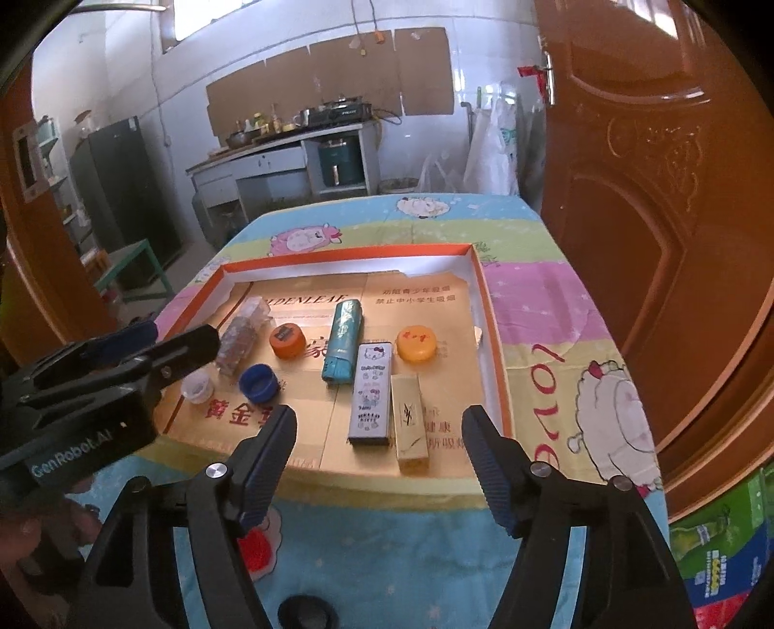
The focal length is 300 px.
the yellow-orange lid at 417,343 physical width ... 3 cm
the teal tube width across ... 2 cm
